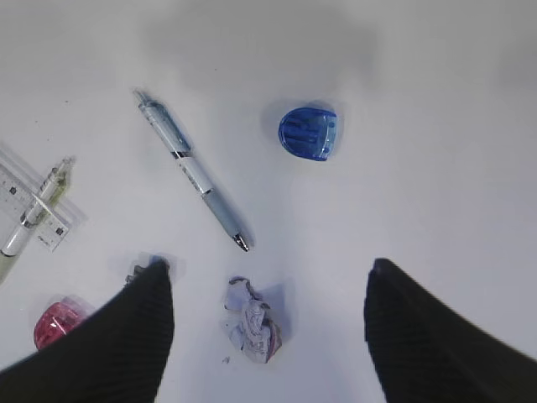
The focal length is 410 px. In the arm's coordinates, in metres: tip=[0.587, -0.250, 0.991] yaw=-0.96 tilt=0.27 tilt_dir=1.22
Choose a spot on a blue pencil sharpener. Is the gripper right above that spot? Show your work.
Blue pencil sharpener: pixel (308, 129)
Spot straight below the gripper: (302, 166)
Error right in the image ≈ 0.004 m
Error up in the image ≈ 0.029 m
Image right, in the arm's axes = (cos(yaw), sin(yaw)) = (cos(-0.96), sin(-0.96)) = (0.574, -0.819)
Image up, in the arm's axes = (-sin(yaw), cos(yaw)) = (0.819, 0.574)
Move = error right × image right + error up × image up = 0.004 × (0.574, -0.819) + 0.029 × (0.819, 0.574) = (0.026, 0.013) m
Target = tip + move = (0.587, -0.250) + (0.026, 0.013) = (0.613, -0.237) m
Distance to move = √(0.026² + 0.013²) = 0.029 m
Lined up (within 0.02 m)? 0.029 ≥ 0.02, so no
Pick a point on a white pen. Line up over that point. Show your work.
White pen: pixel (153, 109)
Spot straight below the gripper: (302, 166)
Error right in the image ≈ -0.113 m
Error up in the image ≈ 0.043 m
Image right, in the arm's axes = (cos(yaw), sin(yaw)) = (cos(-0.96), sin(-0.96)) = (0.574, -0.819)
Image up, in the arm's axes = (-sin(yaw), cos(yaw)) = (0.819, 0.574)
Move = error right × image right + error up × image up = -0.113 × (0.574, -0.819) + 0.043 × (0.819, 0.574) = (-0.030, 0.117) m
Target = tip + move = (0.587, -0.250) + (-0.030, 0.117) = (0.557, -0.133) m
Distance to move = √((-0.030)² + 0.117²) = 0.121 m
Lined up before the move (within 0.02 m)? 0.121 ≥ 0.02, so no
